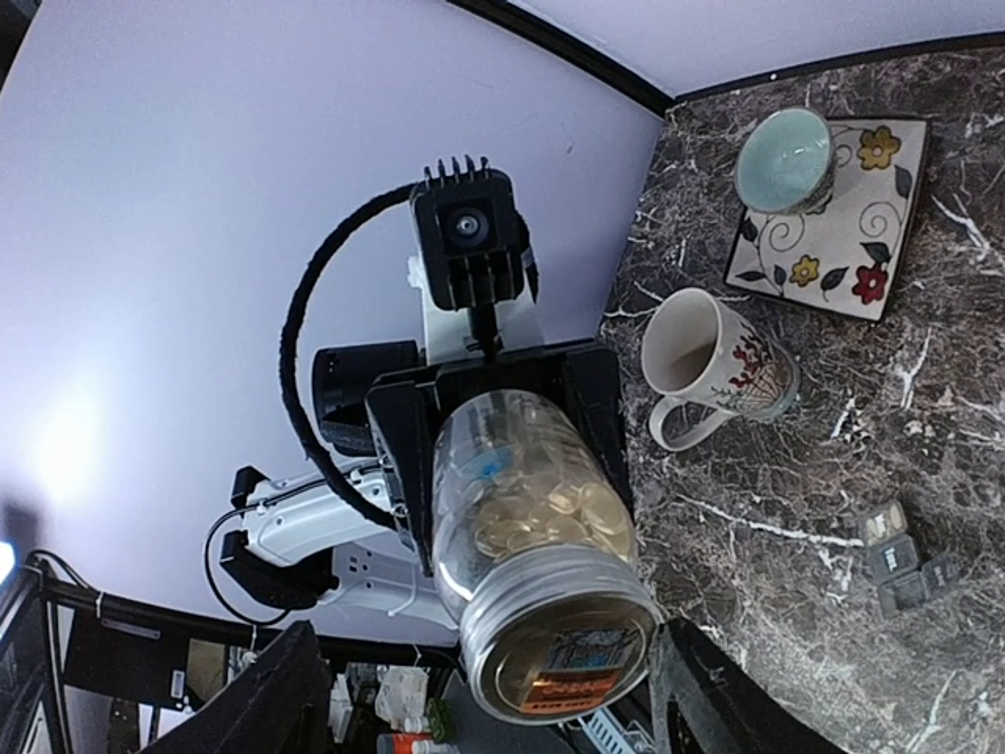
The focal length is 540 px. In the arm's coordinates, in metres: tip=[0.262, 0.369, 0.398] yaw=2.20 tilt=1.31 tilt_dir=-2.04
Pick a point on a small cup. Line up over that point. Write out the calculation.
Small cup: pixel (751, 368)
Where the gripper would land: (489, 651)
Gap right in the image ≈ -0.090 m, ignoring height (the point only appears right of the landing spot because of the viewpoint)
Gap up in the image ≈ 0.223 m
Image right, in the arm's axes = (cos(yaw), sin(yaw)) = (cos(2.20), sin(2.20)) = (-0.589, 0.808)
Image up, in the arm's axes = (-sin(yaw), cos(yaw)) = (-0.808, -0.589)
Move = gap right × image right + gap up × image up = -0.090 × (-0.589, 0.808) + 0.223 × (-0.808, -0.589) = (-0.127, -0.204) m
Goal = tip + move = (0.262, 0.369) + (-0.127, -0.204) = (0.135, 0.165) m
Length of the move = √((-0.127)² + (-0.204)²) = 0.240 m
Lined up before moving (within 0.02 m)? 0.240 ≥ 0.02, so no
